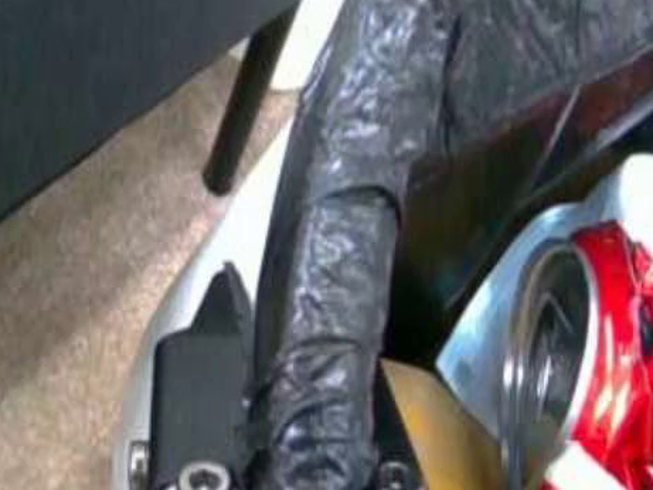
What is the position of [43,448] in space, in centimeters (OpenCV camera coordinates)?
(-18.8, 10.1, 42.9)

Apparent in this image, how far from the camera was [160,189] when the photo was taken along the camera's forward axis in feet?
1.838

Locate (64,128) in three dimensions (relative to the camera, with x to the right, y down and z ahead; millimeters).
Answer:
(-108, -37, 274)

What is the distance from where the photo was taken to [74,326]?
1.560ft

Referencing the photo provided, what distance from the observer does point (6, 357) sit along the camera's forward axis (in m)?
0.443

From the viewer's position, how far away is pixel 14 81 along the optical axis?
9.03 inches

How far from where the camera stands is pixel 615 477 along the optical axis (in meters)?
0.161

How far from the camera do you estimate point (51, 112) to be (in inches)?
10.20

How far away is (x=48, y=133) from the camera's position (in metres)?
0.267

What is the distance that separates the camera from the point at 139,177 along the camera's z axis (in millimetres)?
556

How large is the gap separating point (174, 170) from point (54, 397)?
0.618 feet

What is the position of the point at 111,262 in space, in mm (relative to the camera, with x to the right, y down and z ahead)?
(-165, 9, 512)

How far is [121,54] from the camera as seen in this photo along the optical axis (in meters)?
0.280

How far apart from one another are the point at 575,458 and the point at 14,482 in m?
0.368
